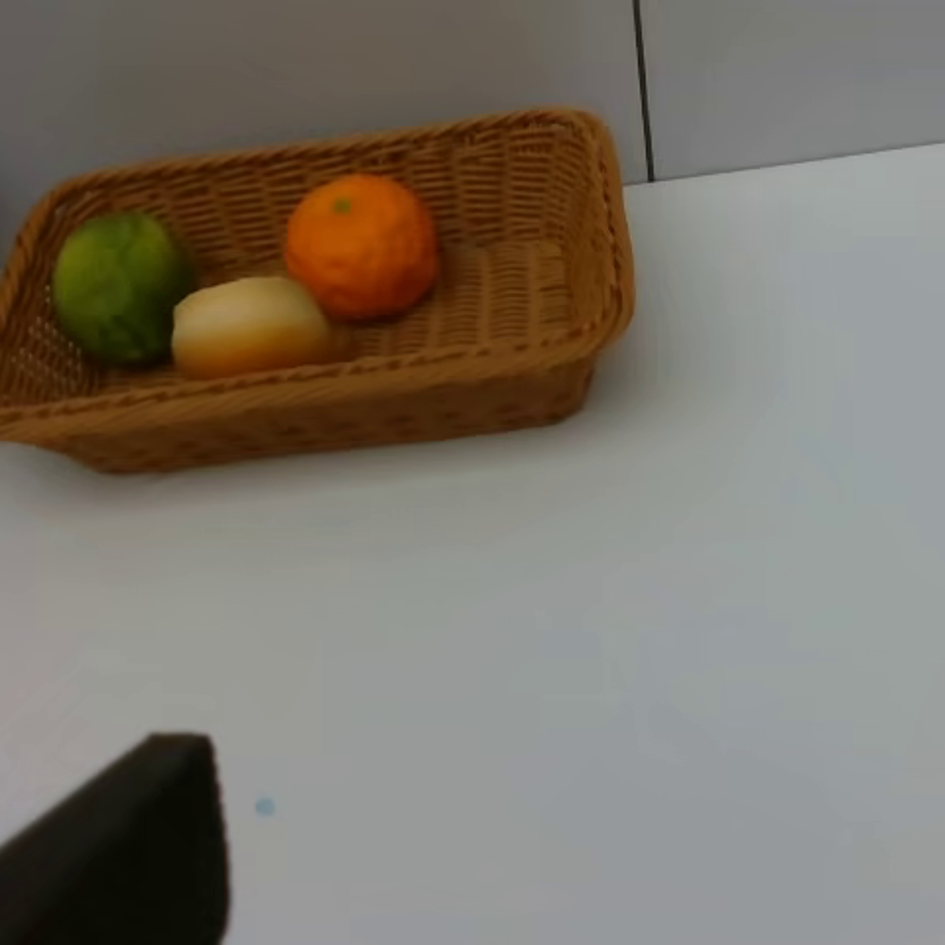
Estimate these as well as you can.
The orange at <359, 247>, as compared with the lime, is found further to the right in the image.
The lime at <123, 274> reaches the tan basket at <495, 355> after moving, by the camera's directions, 0.18 meters right, 0.04 meters down and 0.07 meters back.
